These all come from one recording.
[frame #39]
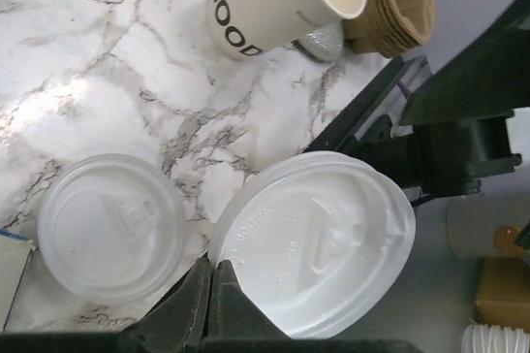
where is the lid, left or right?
left
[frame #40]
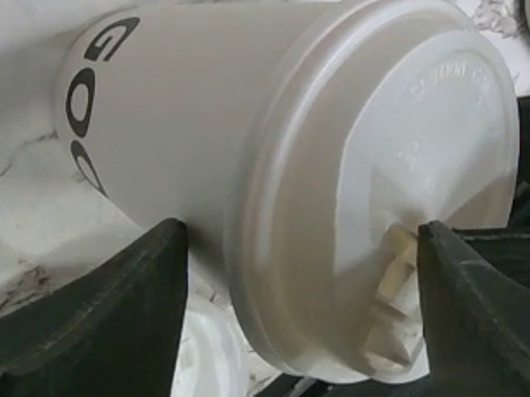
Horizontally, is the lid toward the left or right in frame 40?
right
